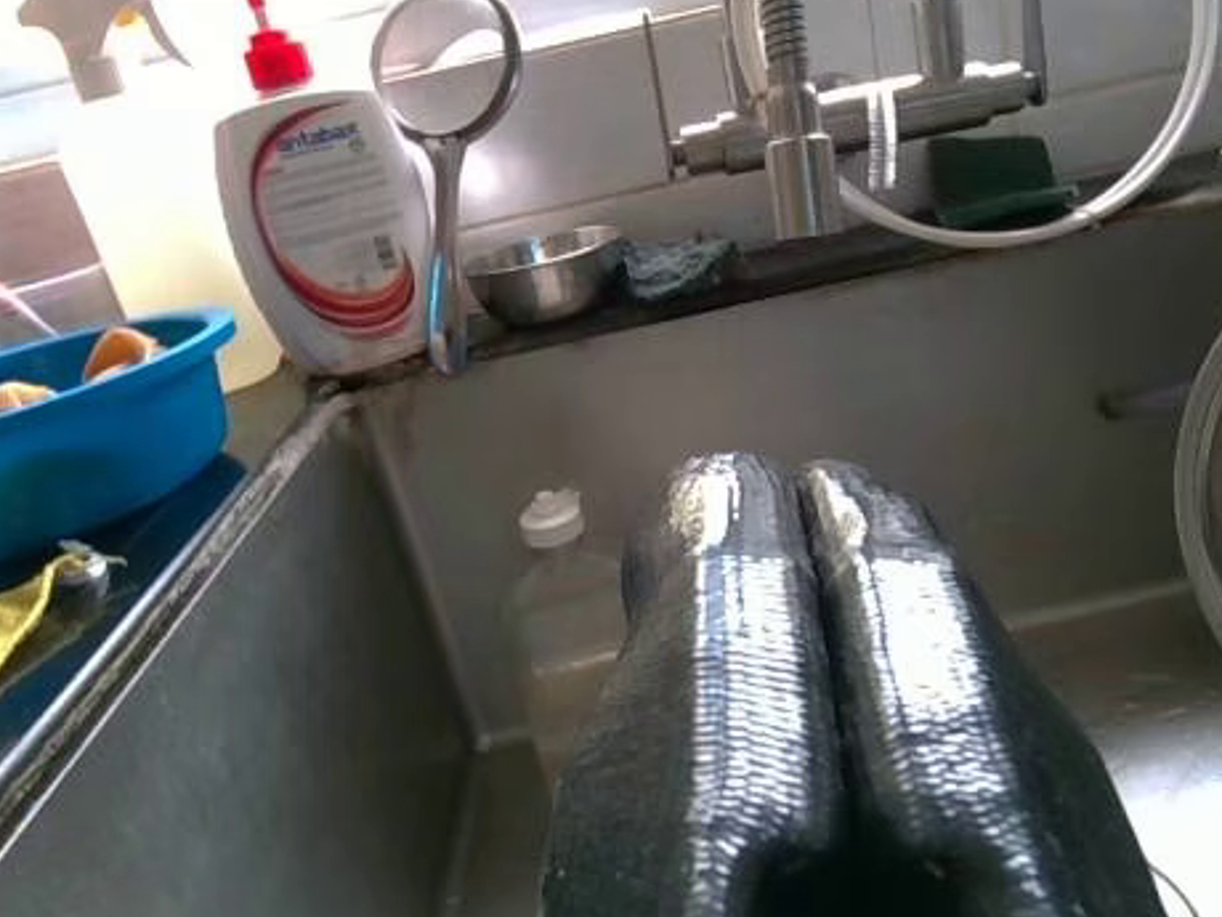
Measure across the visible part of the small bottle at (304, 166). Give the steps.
Actual span ≈ 8.6 cm
Opposite edges: (221, 194), (398, 135)
Apparent span = √((398 - 221)² + (194 - 135)²) = 187 px
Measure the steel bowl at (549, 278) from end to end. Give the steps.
Actual span ≈ 7.4 cm
Opposite edges: (480, 297), (621, 259)
Apparent span = √((621 - 480)² + (297 - 259)²) = 146 px
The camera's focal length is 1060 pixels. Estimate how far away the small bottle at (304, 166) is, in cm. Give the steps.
Distance = focal length × actual span / apparent span = 1060 × 8.6 / 187 = 48.7 cm
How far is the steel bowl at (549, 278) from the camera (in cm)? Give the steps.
Distance = focal length × actual span / apparent span = 1060 × 7.4 / 146 = 53.7 cm
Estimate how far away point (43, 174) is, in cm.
52.5
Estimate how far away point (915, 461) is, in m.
0.576
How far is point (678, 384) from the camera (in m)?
0.549
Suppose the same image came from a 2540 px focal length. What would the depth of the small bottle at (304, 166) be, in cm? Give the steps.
Distance = focal length × actual span / apparent span = 2540 × 8.6 / 187 = 116.8 cm
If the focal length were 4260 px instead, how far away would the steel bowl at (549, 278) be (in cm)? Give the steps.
Distance = focal length × actual span / apparent span = 4260 × 7.4 / 146 = 215.9 cm
